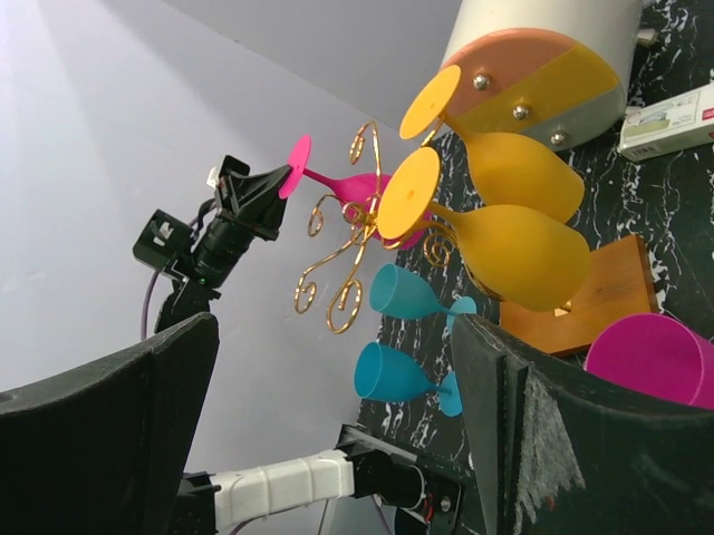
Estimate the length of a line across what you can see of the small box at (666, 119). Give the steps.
Physical size ≈ 6.0 cm
Endpoints: (662, 102), (674, 150)
Size in the image = sqrt((674 - 662)^2 + (150 - 102)^2) = 49 px
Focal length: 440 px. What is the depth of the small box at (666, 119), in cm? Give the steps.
Distance = focal length * physical size / size in the image = 440 * 6.0 / 49 = 53.9 cm
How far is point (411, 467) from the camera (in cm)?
67.2
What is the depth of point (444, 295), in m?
0.827
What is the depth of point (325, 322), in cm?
98.9
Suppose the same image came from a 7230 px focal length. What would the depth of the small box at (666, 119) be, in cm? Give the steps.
Distance = focal length * physical size / size in the image = 7230 * 6.0 / 49 = 885.3 cm
